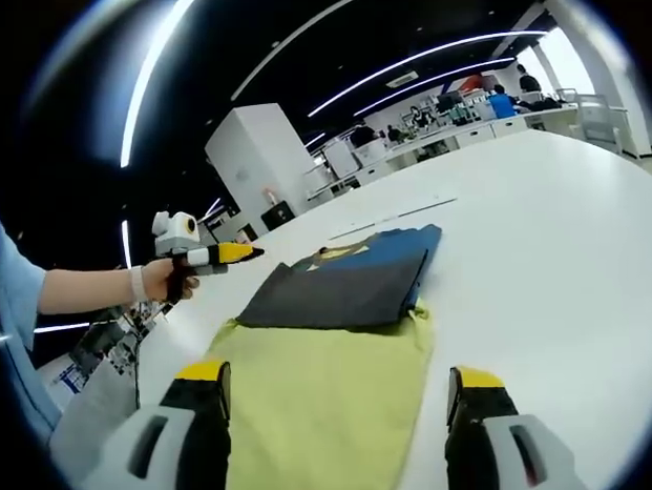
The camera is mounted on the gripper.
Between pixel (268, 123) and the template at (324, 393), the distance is 347 cm.
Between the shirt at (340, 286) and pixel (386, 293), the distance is 8 cm.
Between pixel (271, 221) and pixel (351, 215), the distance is 239 cm.
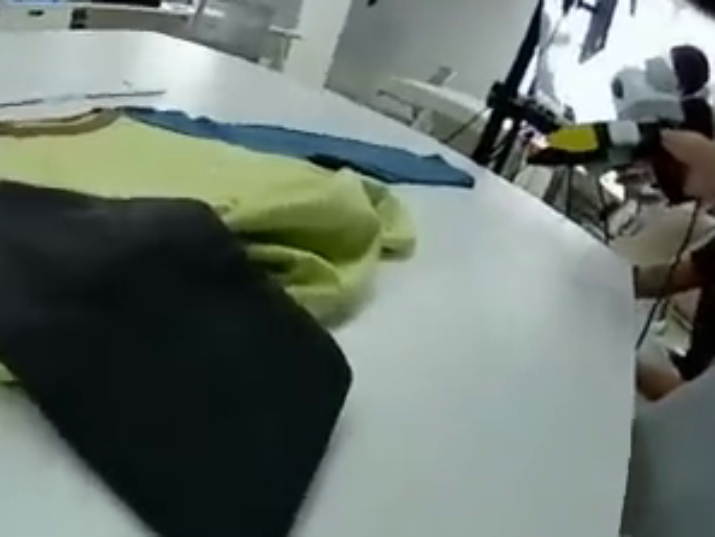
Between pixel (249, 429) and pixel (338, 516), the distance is 4 cm.
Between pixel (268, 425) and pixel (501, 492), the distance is 10 cm.
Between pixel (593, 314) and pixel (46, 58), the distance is 75 cm.
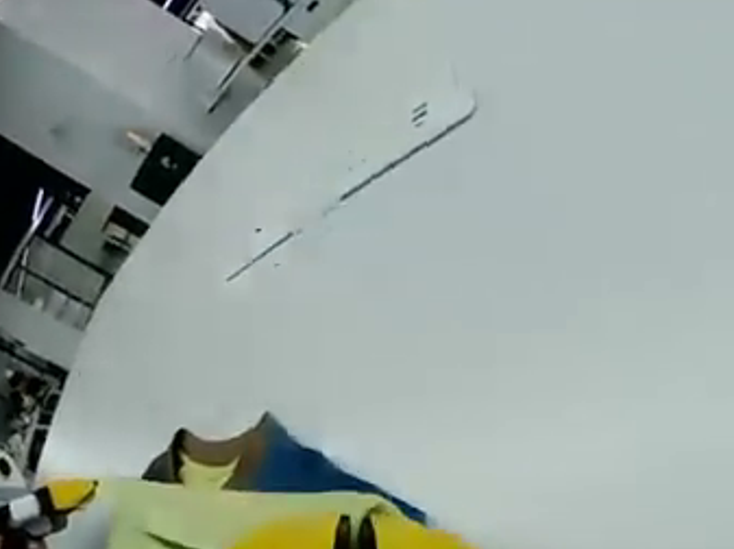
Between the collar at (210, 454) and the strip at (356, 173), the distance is 22 cm.
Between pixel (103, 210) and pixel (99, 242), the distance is 302 cm.
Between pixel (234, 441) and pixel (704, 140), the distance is 28 cm.
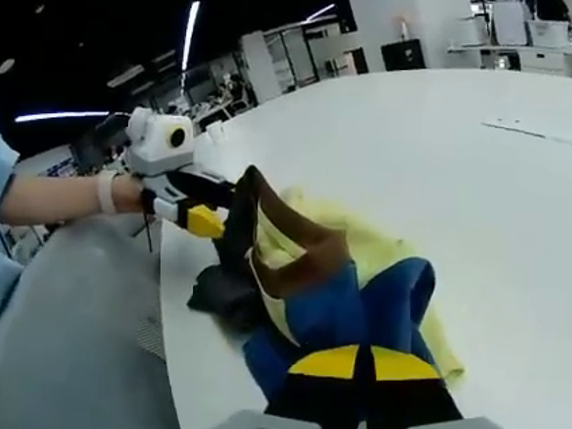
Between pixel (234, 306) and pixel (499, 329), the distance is 21 cm.
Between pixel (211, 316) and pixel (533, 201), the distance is 35 cm.
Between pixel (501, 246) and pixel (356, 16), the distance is 348 cm.
